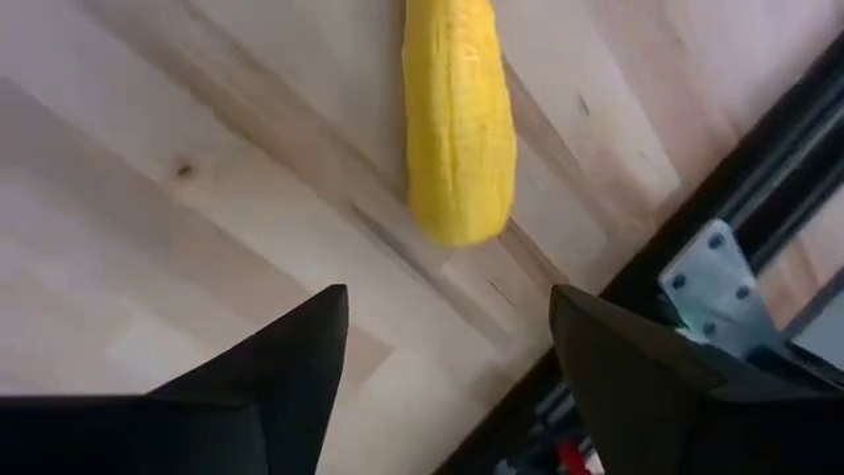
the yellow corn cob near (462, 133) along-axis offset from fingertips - 6.1 centimeters
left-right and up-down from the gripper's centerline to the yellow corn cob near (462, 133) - 0.5 centimeters right, then 3.5 centimeters up
